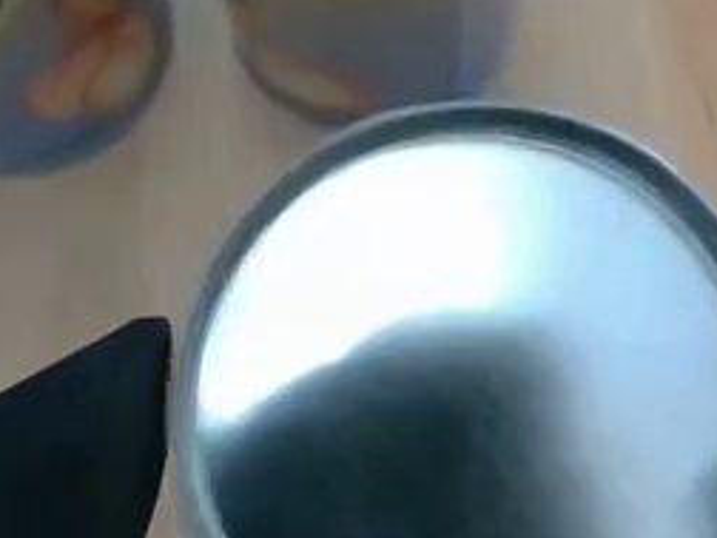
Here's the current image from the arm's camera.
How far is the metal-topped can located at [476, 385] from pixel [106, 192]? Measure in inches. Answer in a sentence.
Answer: The vector from the metal-topped can located at [476, 385] to pixel [106, 192] has a length of 5.4 in.
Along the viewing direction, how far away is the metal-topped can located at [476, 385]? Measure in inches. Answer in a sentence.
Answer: Looking through the camera, the metal-topped can located at [476, 385] is about 3.8 in away.
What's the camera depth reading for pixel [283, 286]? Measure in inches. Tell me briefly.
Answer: Pixel [283, 286] lies at roughly 4.0 in from the camera.
